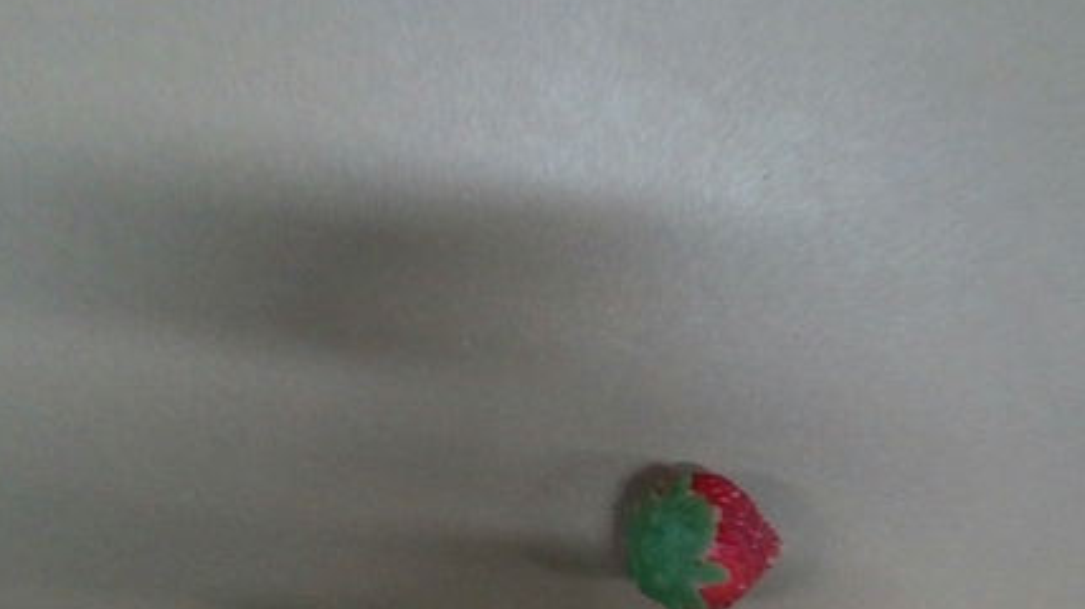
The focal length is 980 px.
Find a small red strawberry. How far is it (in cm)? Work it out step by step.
Position in the image: (703, 541)
Edges: (645, 593), (744, 494)
Apparent size = sqrt((744 - 645)^2 + (593 - 494)^2) = 140 px
Actual size: about 3.2 cm
Depth = focal length * actual size / apparent size = 980 * 3.2 / 140 = 22.4 cm
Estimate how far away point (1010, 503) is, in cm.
24.5
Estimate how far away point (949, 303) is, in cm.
23.3
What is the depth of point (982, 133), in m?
0.225
